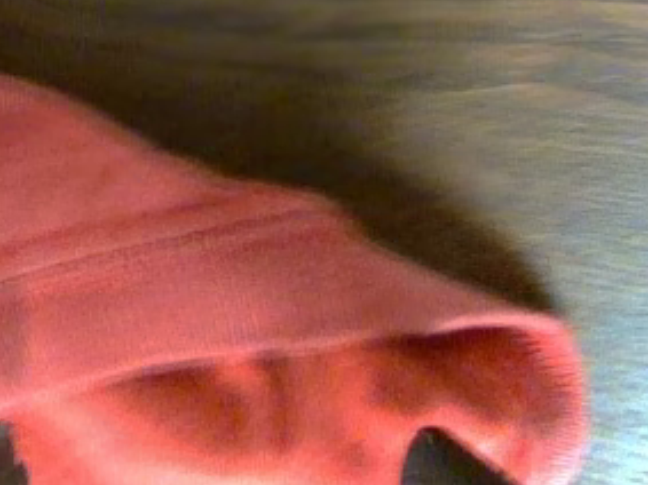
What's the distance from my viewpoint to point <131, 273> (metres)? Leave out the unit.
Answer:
0.101
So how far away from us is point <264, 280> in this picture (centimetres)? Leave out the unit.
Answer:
10.3
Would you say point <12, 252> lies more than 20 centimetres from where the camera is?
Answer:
No.
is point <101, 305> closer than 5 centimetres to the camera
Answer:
No.
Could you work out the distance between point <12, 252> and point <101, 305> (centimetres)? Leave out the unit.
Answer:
1.5
